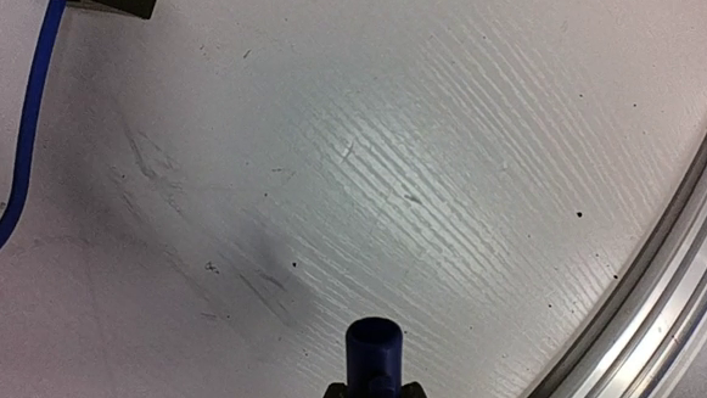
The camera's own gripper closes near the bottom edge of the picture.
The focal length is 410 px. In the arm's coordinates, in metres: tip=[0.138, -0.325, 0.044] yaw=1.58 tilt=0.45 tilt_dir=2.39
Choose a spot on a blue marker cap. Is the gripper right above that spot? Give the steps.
Blue marker cap: at (372, 370)
Going straight down, the gripper lands at: (339, 323)
Error right in the image ≈ -0.007 m, after correcting for the viewing angle (in raw pixels, the point is right of the landing spot)
Error up in the image ≈ 0.019 m, after correcting for the viewing angle (in raw pixels, the point is below the landing spot)
Image right, in the arm's axes = (cos(yaw), sin(yaw)) = (cos(1.58), sin(1.58)) = (-0.009, 1.000)
Image up, in the arm's axes = (-sin(yaw), cos(yaw)) = (-1.000, -0.009)
Move = error right × image right + error up × image up = -0.007 × (-0.009, 1.000) + 0.019 × (-1.000, -0.009) = (-0.019, -0.007) m
Goal = tip + move = (0.138, -0.325) + (-0.019, -0.007) = (0.119, -0.332) m
Distance to move = √((-0.019)² + (-0.007)²) = 0.02025 m
Lined up (within 0.02 m)? 0.02025 ≥ 0.02, so no
